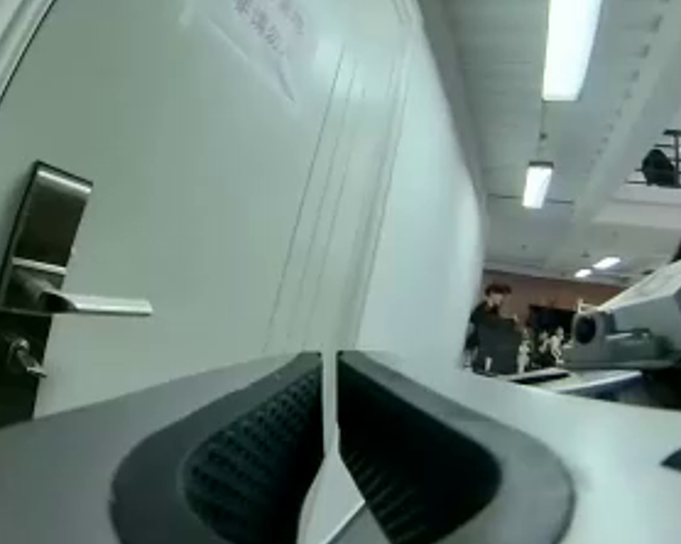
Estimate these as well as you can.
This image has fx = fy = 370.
How much is the distance from point 23,376 to point 549,30 in centimeters?

183.5 cm.

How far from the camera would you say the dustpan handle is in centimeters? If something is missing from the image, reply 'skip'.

skip

